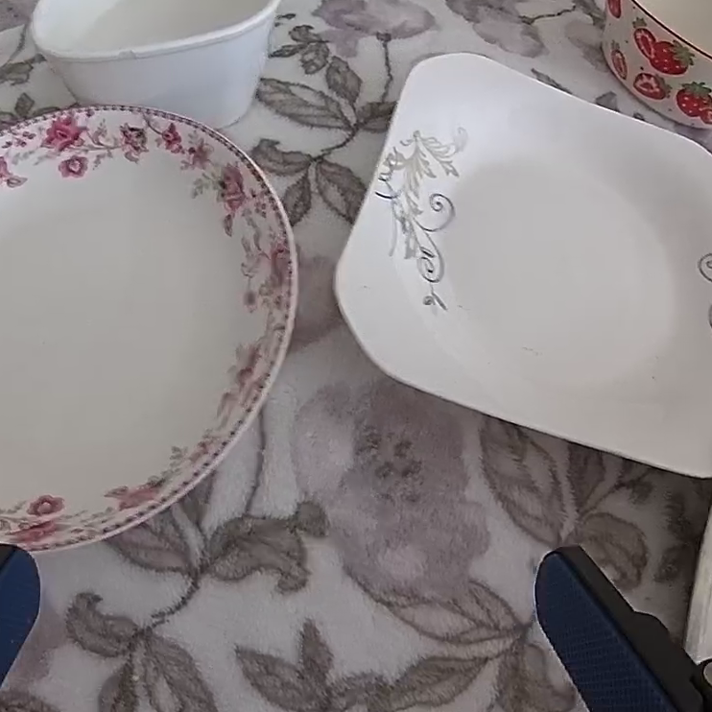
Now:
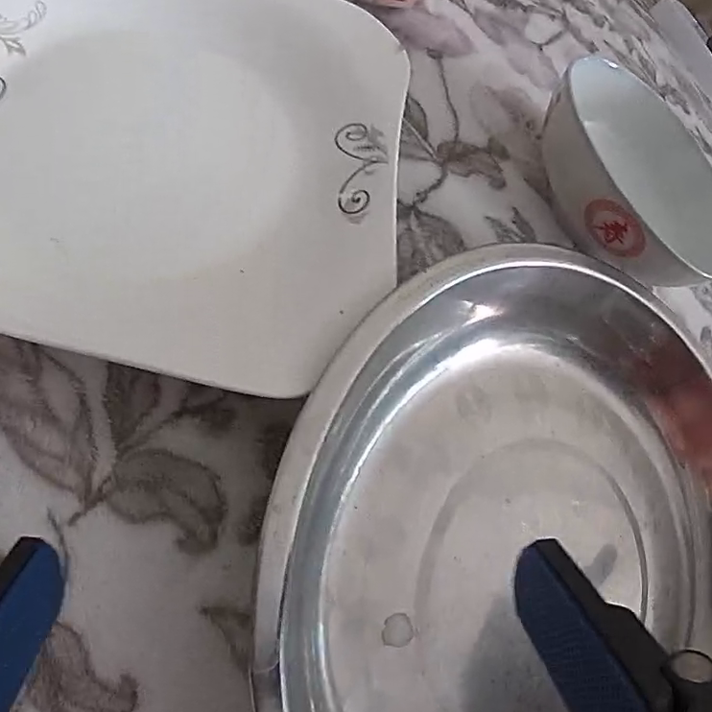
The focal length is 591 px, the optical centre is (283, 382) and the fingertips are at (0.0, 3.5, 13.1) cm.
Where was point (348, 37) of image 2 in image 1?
[699, 177]
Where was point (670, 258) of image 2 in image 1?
out of view
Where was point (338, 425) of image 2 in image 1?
out of view
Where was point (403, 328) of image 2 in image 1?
out of view
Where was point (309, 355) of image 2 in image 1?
out of view
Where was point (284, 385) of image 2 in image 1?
[702, 468]
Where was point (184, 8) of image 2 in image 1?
[573, 143]
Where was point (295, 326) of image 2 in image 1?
[699, 423]
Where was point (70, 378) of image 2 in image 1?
[545, 458]
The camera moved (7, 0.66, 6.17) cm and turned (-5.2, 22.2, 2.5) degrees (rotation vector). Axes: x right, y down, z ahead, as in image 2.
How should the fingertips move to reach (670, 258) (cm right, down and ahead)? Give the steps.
In image 1: out of view, so can't triangulate
Depth by eye ≈ 18.2 cm
Right of the camera ≈ 14.4 cm
Down from the camera ≈ -4.6 cm
Offset = (right, down, depth) - fingertips = (14.4, -4.6, 18.2) - (0.0, 3.5, 13.1) = (14.4, -8.1, 5.1) cm
Between the fingers? no
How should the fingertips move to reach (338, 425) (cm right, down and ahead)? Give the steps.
In image 1: out of view, so can't triangulate
Depth by eye ≈ 14.7 cm
Right of the camera = (x - centre x) × depth / focal length = (338 - 283) × 14.7 / 591 = 1.4 cm
Down from the camera = (y - centre y) × depth / focal length = (425 - 382) × 14.7 / 591 = 1.1 cm
Offset = (right, down, depth) - fingertips = (1.4, 1.1, 14.7) - (0.0, 3.5, 13.1) = (1.4, -2.4, 1.6) cm
Between the fingers? no
